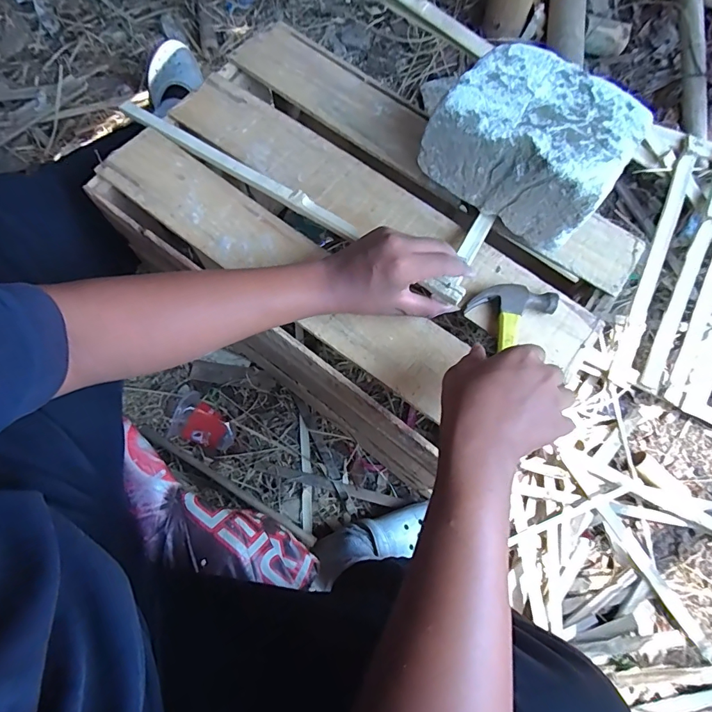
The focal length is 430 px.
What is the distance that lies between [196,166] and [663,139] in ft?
2.768

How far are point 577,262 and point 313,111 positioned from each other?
0.384 meters

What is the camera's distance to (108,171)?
1.712 feet

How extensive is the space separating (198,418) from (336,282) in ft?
1.444

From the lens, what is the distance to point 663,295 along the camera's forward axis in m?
0.837

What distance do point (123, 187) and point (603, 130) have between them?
0.541 metres

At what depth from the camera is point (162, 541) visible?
20.30 inches

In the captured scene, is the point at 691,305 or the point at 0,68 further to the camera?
the point at 0,68

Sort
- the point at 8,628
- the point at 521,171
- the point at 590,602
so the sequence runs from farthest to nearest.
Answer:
the point at 590,602
the point at 521,171
the point at 8,628

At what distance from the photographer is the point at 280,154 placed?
1.789ft

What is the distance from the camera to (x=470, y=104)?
435 mm

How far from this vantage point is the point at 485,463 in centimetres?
29.9

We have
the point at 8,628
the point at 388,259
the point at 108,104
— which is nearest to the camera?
the point at 8,628

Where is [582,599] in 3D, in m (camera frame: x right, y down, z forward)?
(0.377, 0.405, 0.723)

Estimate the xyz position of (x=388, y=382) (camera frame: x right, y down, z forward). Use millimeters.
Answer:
(34, 28, 459)

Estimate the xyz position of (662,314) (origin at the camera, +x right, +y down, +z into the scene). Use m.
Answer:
(0.573, -0.077, 0.813)

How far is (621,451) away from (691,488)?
121 mm

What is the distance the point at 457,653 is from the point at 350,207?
0.448 metres

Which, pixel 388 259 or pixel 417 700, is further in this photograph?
pixel 388 259

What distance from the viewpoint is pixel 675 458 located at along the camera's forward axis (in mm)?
784

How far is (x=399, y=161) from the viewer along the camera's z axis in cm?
54.9

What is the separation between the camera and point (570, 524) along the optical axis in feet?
2.380

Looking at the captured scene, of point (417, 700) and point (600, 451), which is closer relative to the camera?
point (417, 700)
